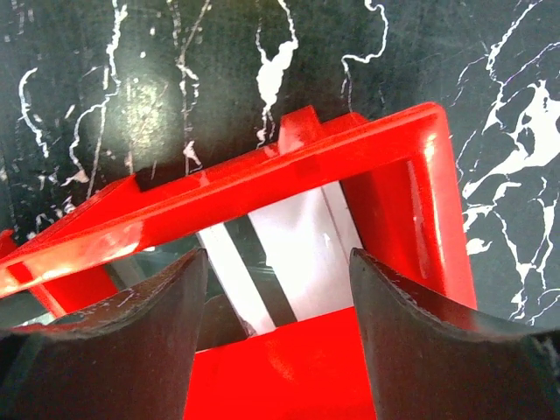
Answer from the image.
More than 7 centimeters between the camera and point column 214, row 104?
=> Yes.
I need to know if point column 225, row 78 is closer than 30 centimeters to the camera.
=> Yes.
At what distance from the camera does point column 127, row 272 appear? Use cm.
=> 19.2 centimeters, roughly.
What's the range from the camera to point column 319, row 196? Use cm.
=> About 17.2 centimeters from the camera.
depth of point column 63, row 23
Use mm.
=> Roughly 142 millimeters from the viewpoint.
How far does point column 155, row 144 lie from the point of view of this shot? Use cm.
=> Maybe 16.2 centimeters.
